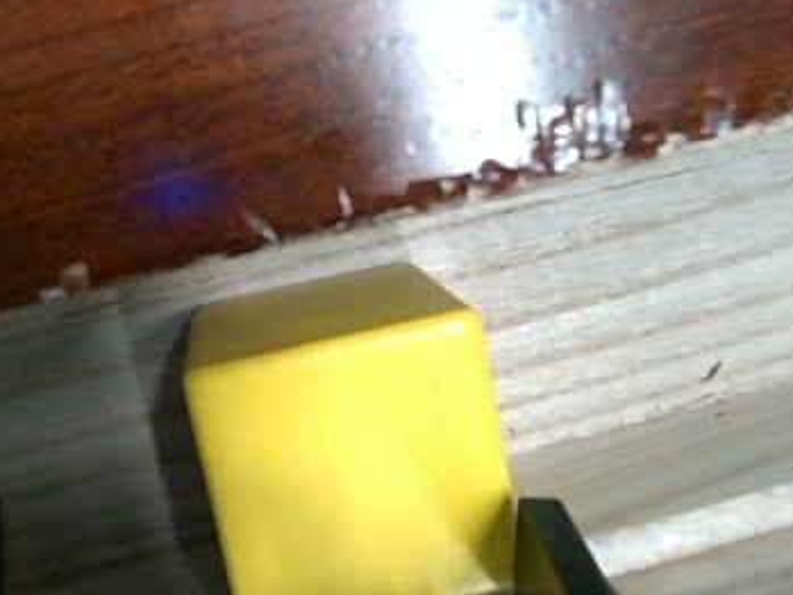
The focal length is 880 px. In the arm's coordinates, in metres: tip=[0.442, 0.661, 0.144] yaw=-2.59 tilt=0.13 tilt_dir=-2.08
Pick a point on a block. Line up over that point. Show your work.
Block: pixel (341, 459)
Spot straight below the gripper: (266, 518)
Gap right in the picture ≈ 0.012 m
Gap up in the picture ≈ 0.017 m
Picture right, in the arm's axes = (cos(yaw), sin(yaw)) = (cos(-2.59), sin(-2.59)) = (-0.852, -0.524)
Picture up, in the arm's axes = (-sin(yaw), cos(yaw)) = (0.524, -0.852)
Move = gap right × picture right + gap up × picture up = 0.012 × (-0.852, -0.524) + 0.017 × (0.524, -0.852) = (-0.001, -0.021) m
Target = tip + move = (0.442, 0.661) + (-0.001, -0.021) = (0.441, 0.640) m
Distance to move = √((-0.001)² + (-0.021)²) = 0.021 m
Lined up to begin with (within 0.02 m)? 0.021 ≥ 0.02, so no
